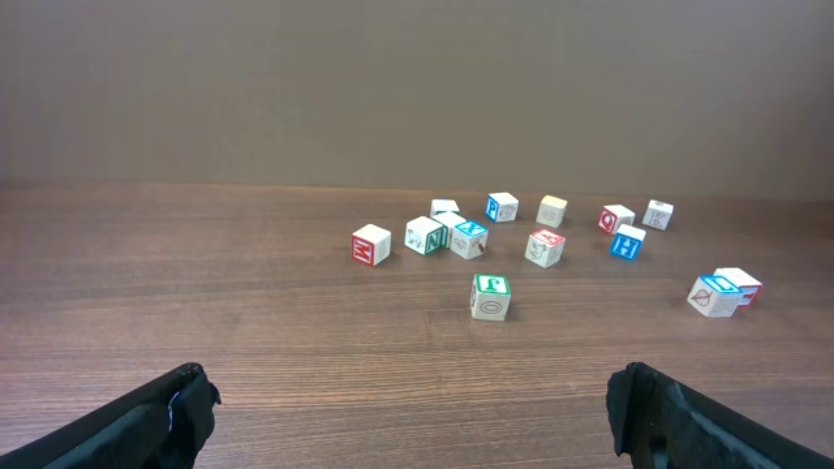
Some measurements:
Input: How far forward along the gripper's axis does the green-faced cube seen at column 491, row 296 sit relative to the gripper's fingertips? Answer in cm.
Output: 24.1 centimeters
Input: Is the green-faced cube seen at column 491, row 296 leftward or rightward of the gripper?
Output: right
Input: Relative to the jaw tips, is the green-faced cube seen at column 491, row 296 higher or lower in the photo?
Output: higher
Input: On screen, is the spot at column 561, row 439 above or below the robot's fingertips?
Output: below
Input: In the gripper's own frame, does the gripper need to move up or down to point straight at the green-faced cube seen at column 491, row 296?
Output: down
